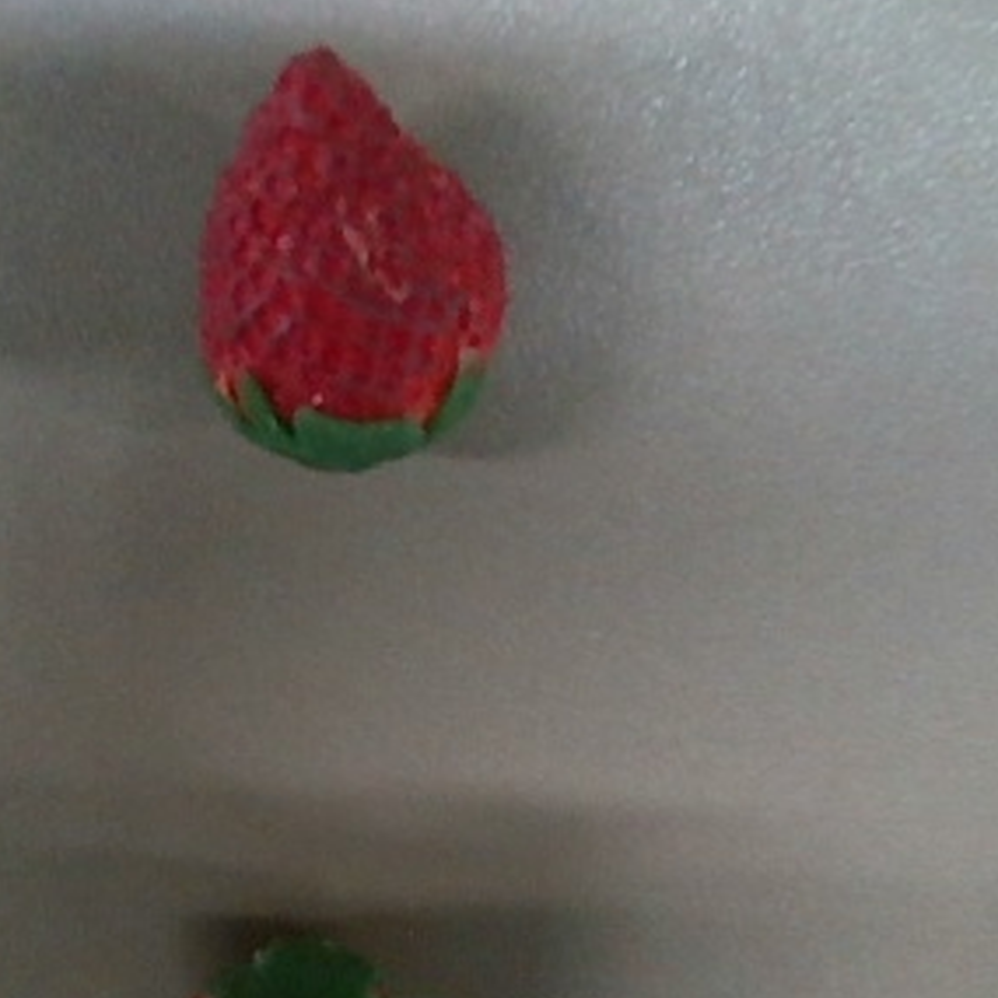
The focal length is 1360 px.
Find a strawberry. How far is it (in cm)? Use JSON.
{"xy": [351, 257], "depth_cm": 12.7}
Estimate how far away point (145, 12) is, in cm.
14.4
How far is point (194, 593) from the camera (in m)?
0.165
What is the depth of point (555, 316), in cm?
15.3
